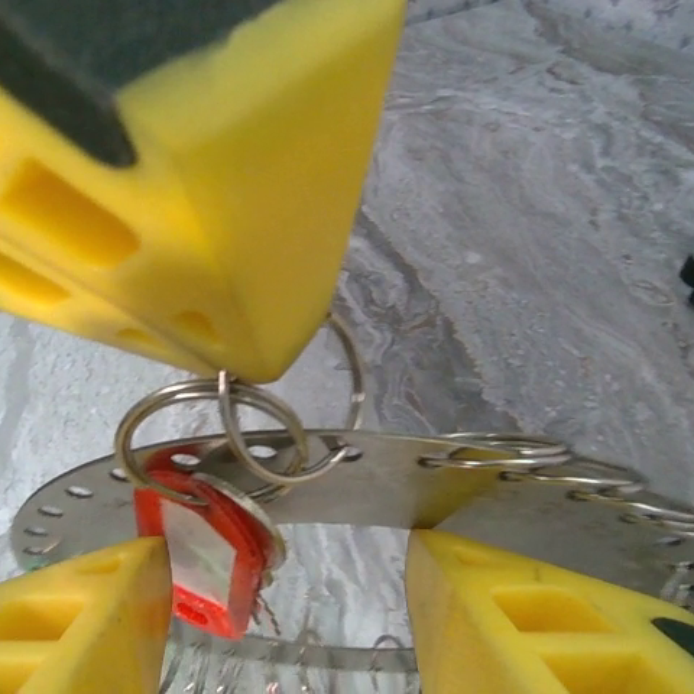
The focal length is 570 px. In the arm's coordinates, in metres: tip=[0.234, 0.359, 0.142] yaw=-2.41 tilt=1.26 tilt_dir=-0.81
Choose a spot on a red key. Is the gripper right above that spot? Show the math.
Red key: at (217, 558)
Going straight down, the gripper lands at: (288, 561)
Gap right in the image ≈ -0.011 m
Gap up in the image ≈ -0.002 m
Image right, in the arm's axes = (cos(yaw), sin(yaw)) = (cos(-2.41), sin(-2.41)) = (-0.744, -0.668)
Image up, in the arm's axes = (-sin(yaw), cos(yaw)) = (0.668, -0.744)
Move = gap right * image right + gap up * image up = -0.011 * (-0.744, -0.668) + (-0.002) * (0.668, -0.744) = (0.007, 0.009) m
New position = tip + move = (0.234, 0.359) + (0.007, 0.009) = (0.241, 0.368) m
Length of the move = sqrt(0.007^2 + 0.009^2) = 0.011 m
Lined up (within 0.02 m)? 0.011 < 0.02, so yes
